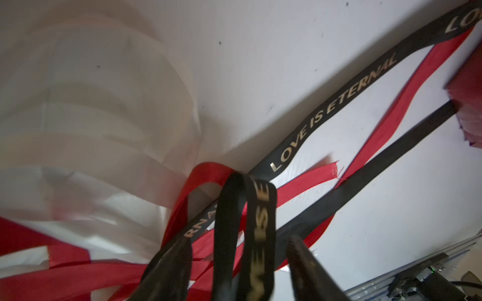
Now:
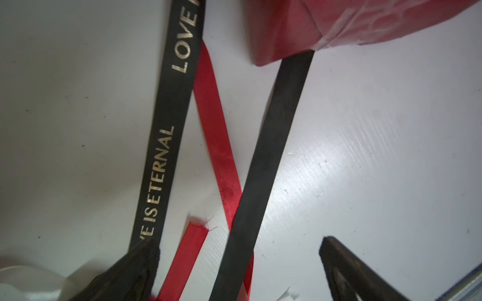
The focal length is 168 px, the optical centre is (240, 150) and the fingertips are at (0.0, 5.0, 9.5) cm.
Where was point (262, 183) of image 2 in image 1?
[374, 169]
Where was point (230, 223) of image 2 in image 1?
[338, 183]
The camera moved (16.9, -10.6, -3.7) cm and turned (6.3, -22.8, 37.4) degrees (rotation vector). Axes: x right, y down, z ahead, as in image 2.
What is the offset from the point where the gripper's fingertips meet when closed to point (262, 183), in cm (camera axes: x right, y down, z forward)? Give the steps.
Same point in image 1: (374, 169)
Lens distortion: small
Without the rotation = (374, 169) rotated by (-6.3, 22.8, -37.4) degrees = (514, 38)
Disparity in x = 514 - 262 = 252 px
Pixels from centre = 514 - 240 = 274 px
Depth = (focal length * move right - pixels from centre * move ahead) / disparity = (168 * 16.9 - 274 * (-3.7)) / 252 = (2839.2 - (-1013.8)) / 252 = 3853 / 252 = 15.3 cm
Right of the camera ~ 2.0 cm
Down from the camera ~ 2.8 cm
Offset = (right, down, depth) - fingertips = (2.0, 2.8, 15.3) - (0.0, 5.0, 9.5) = (2.0, -2.2, 5.8) cm
Between the fingers? no
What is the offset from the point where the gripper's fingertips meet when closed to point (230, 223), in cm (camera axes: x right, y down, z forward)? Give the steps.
Same point in image 1: (338, 183)
Lens distortion: small
Without the rotation = (338, 183) rotated by (-6.3, 22.8, -37.4) degrees = (467, 95)
Disparity in x = 467 - 230 = 237 px
Pixels from centre = 467 - 240 = 227 px
Depth = (focal length * move right - pixels from centre * move ahead) / disparity = (168 * 16.9 - 227 * (-3.7)) / 237 = (2839.2 - (-839.9)) / 237 = 3679.1 / 237 = 15.5 cm
Right of the camera ~ -1.0 cm
Down from the camera ~ 6.3 cm
Offset = (right, down, depth) - fingertips = (-1.0, 6.3, 15.5) - (0.0, 5.0, 9.5) = (-1.0, 1.3, 6.0) cm
Between the fingers? no
